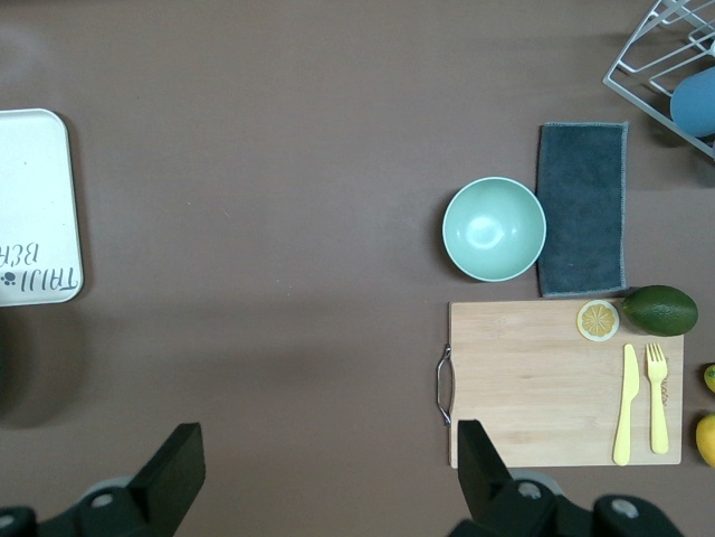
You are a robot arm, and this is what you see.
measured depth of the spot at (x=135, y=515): 9.8 cm
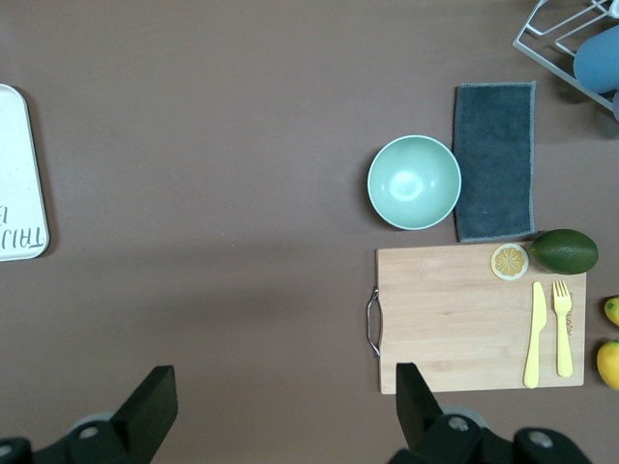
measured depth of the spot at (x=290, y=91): 56.7 cm
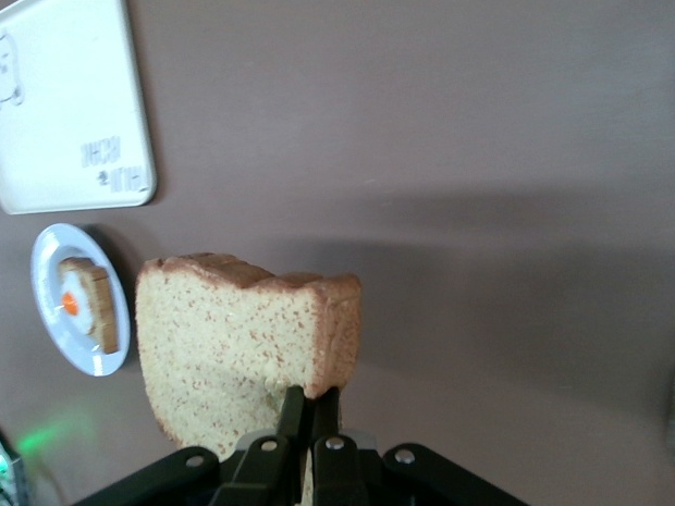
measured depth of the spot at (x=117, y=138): 50.8 cm
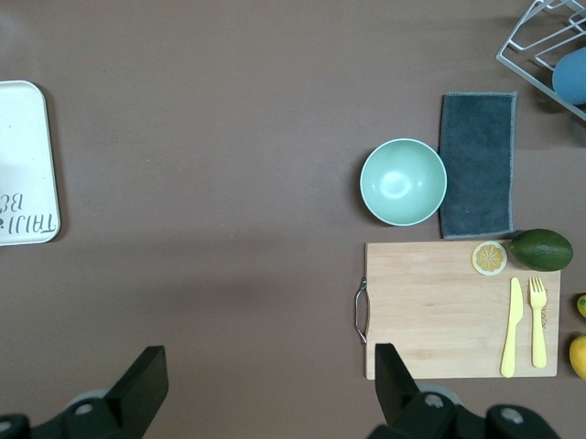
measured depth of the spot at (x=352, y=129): 58.5 cm
